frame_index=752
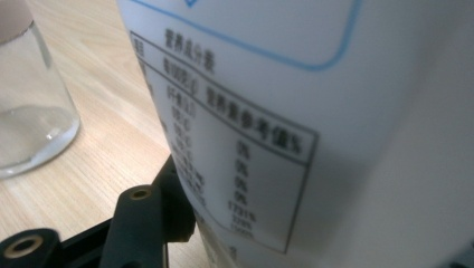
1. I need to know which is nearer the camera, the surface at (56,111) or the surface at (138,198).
It's the surface at (138,198).
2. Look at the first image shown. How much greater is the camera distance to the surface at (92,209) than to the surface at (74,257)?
Around 2.9 inches deeper.
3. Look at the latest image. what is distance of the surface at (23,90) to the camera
It's roughly 5.1 inches from the lens.
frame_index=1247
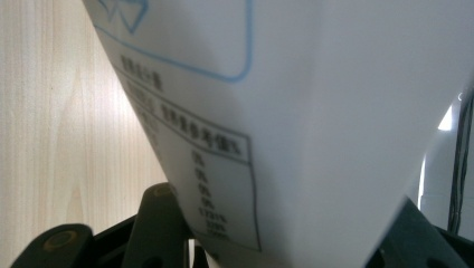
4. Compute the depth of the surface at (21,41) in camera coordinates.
Roughly 5.4 inches from the viewpoint.
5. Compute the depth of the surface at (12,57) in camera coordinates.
Somewhere near 5.2 inches.
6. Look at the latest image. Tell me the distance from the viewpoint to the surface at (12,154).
Roughly 5.4 inches.
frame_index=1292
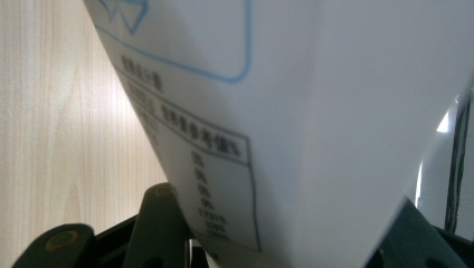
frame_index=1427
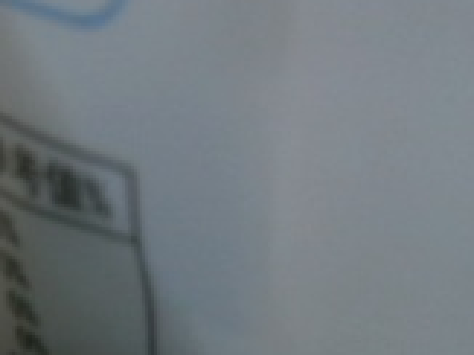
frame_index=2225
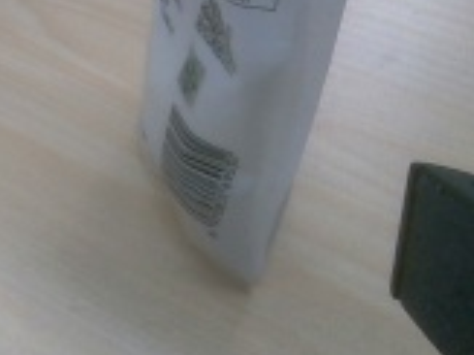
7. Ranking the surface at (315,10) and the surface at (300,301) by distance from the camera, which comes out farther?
The surface at (300,301) lies farther out.
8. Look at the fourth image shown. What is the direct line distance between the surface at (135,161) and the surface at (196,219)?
About 0.3 inches.
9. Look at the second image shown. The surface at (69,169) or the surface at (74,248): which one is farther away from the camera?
The surface at (69,169) is farther.
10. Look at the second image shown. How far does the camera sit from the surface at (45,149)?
It's roughly 6.2 inches from the lens.
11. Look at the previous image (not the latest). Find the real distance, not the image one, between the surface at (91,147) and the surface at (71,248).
That's roughly 0.4 inches.
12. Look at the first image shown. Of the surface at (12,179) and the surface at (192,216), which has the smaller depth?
The surface at (192,216) is closest.
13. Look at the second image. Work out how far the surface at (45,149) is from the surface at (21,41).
Looks like 2.6 inches.
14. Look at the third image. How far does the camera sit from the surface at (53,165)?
The surface at (53,165) sits about 6.3 inches away.
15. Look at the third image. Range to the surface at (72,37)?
Roughly 6.7 inches.
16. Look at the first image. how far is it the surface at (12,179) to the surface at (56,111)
Somewhere around 1.9 inches.
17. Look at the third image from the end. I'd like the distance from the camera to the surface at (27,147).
Its depth is about 5.6 inches.
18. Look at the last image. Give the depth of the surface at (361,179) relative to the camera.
The surface at (361,179) sits about 9.0 inches away.
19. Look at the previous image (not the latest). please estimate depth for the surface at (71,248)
It's 2.0 inches away.
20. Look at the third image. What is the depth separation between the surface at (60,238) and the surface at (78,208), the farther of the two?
Looks like 4.8 inches.
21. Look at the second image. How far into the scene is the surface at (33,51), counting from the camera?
Looks like 5.7 inches.
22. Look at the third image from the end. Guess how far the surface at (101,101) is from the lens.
The camera is 8.2 inches from the surface at (101,101).
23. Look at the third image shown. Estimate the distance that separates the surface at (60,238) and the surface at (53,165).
4.8 inches or so.
